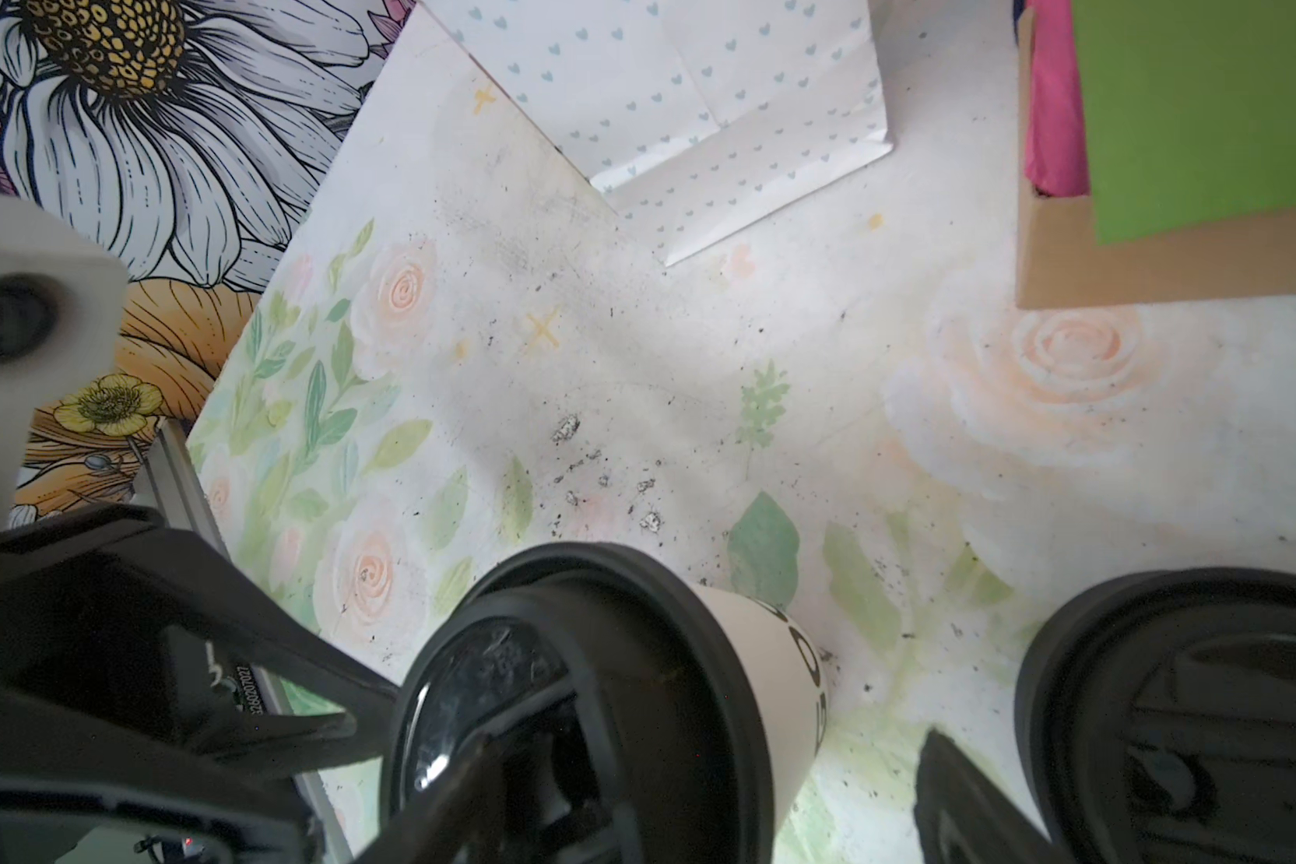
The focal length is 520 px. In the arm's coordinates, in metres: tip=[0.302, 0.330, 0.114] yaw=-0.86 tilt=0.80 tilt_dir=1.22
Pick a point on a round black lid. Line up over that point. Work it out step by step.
Round black lid: pixel (1247, 711)
Going straight down, the gripper lands at: (840, 673)
Error right in the image ≈ 0.094 m
Error up in the image ≈ 0.005 m (as if seen from straight overhead; perspective puts the point's pixel below the landing spot)
Image right, in the arm's axes = (cos(yaw), sin(yaw)) = (cos(-0.86), sin(-0.86)) = (0.652, -0.758)
Image up, in the arm's axes = (-sin(yaw), cos(yaw)) = (0.758, 0.652)
Move = error right × image right + error up × image up = 0.094 × (0.652, -0.758) + 0.005 × (0.758, 0.652) = (0.065, -0.068) m
New position = tip + move = (0.302, 0.330) + (0.065, -0.068) = (0.367, 0.262) m
Length of the move = √(0.065² + (-0.068)²) = 0.094 m
Already lined up (within 0.02 m)? 0.094 ≥ 0.02, so no
